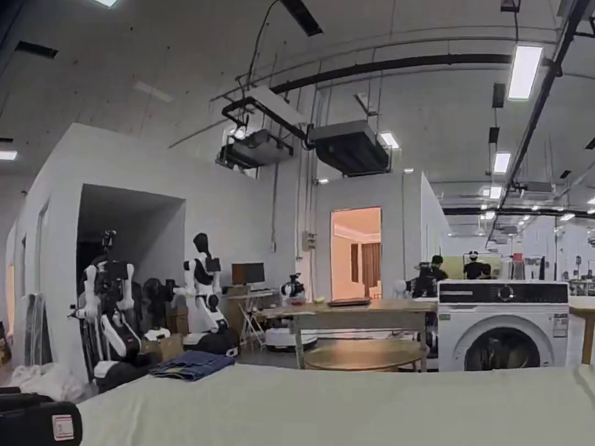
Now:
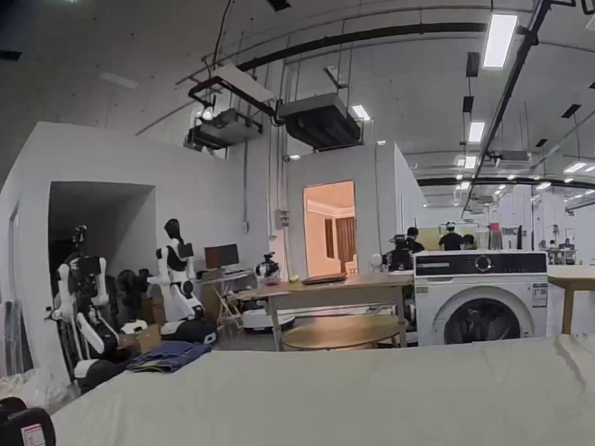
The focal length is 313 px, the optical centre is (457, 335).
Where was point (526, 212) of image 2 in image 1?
[550, 243]
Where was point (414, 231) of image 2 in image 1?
[438, 259]
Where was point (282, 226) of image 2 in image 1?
[309, 248]
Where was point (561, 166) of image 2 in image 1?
[584, 197]
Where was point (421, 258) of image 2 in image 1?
[445, 286]
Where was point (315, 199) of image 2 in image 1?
[342, 223]
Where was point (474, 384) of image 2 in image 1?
[492, 409]
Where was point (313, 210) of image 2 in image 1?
[339, 234]
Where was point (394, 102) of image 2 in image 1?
[422, 131]
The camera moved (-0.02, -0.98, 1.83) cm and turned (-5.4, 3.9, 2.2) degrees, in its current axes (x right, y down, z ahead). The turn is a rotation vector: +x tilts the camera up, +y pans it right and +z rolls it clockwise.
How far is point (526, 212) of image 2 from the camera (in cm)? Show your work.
Same point in image 1: (550, 243)
Lens distortion: too large to triangulate
Depth by eye ≈ 739.3 cm
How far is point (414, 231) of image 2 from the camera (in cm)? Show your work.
Same point in image 1: (438, 259)
Lens distortion: small
Corrected for the turn = (438, 259) rotated by (5.4, -3.9, -2.2) degrees = (412, 228)
Shift in y = 228 - 231 = -3 px, too small to triangulate
Depth by eye ≈ 505.2 cm
